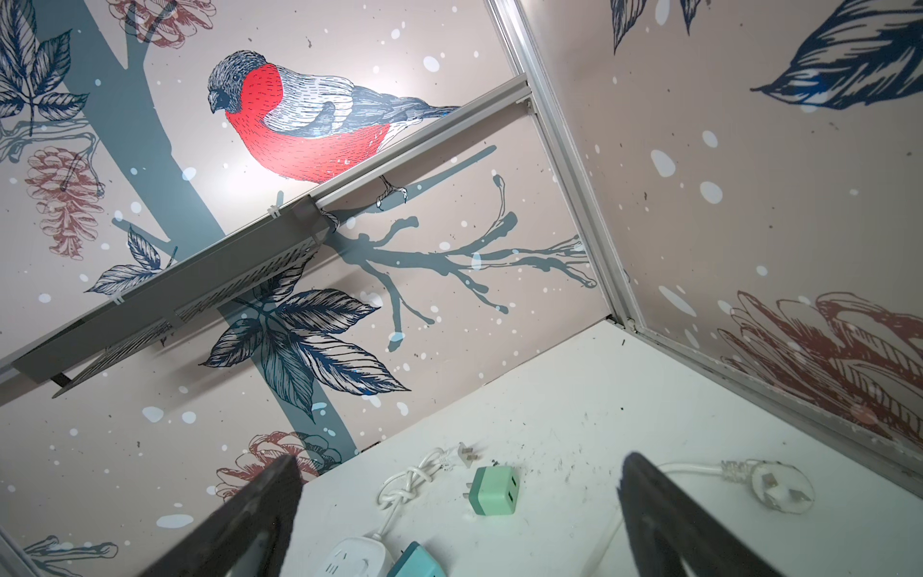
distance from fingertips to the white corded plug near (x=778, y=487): 288 millimeters
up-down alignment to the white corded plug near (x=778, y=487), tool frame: down: 144 millimeters
